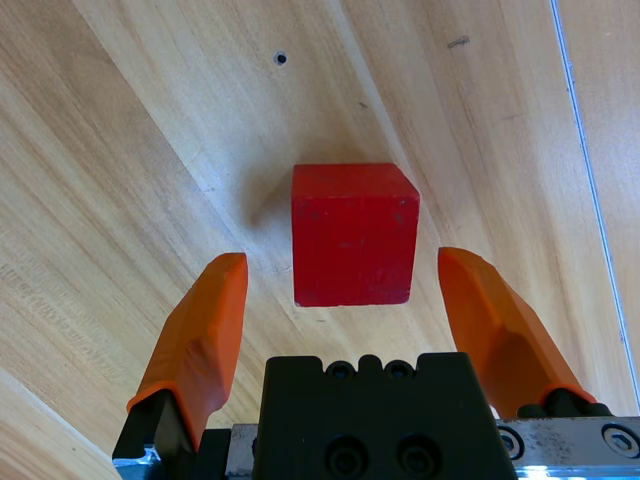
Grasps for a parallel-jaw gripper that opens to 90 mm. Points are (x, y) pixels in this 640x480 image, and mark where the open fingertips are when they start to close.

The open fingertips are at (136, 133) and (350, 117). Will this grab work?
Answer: No

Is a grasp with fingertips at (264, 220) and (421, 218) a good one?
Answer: Yes

